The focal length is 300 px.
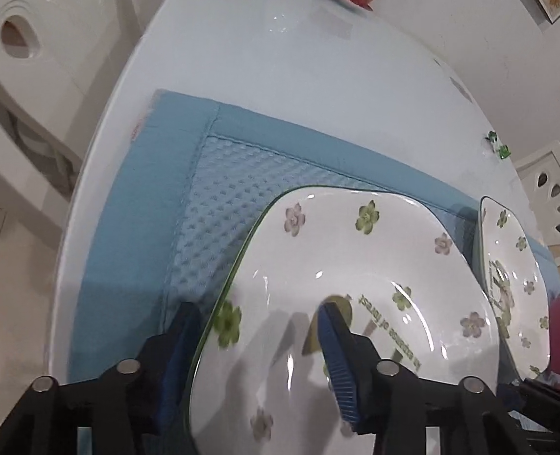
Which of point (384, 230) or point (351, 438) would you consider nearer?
point (351, 438)

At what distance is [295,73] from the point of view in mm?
256

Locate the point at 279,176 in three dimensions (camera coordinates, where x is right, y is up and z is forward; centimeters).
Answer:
(0.0, 2.9, 17.0)

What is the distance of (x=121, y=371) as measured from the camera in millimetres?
69

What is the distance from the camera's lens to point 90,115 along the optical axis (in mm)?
246

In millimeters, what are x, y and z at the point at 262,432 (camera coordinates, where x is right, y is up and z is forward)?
(-5, -80, 99)

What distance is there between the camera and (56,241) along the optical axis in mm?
200

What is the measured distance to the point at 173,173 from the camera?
14.0 centimetres

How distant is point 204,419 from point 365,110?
0.946 ft

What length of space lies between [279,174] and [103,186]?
0.096 metres

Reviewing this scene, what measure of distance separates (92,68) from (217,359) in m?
0.312

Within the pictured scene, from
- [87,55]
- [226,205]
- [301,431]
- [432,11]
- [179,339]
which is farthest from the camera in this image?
[432,11]

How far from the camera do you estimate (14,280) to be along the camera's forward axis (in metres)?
0.618

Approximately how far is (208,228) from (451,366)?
0.553 feet

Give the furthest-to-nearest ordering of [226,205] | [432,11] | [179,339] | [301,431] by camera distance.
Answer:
[432,11] > [226,205] > [301,431] > [179,339]

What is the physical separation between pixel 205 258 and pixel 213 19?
0.267 meters

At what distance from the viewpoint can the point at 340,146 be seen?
0.687 ft

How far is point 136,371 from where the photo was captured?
0.070 meters

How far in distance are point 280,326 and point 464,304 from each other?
0.128 metres

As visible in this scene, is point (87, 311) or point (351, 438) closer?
point (87, 311)

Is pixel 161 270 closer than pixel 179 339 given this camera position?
No

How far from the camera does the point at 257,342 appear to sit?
0.381 feet

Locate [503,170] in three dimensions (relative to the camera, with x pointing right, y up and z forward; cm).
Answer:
(45.2, 11.5, 47.7)
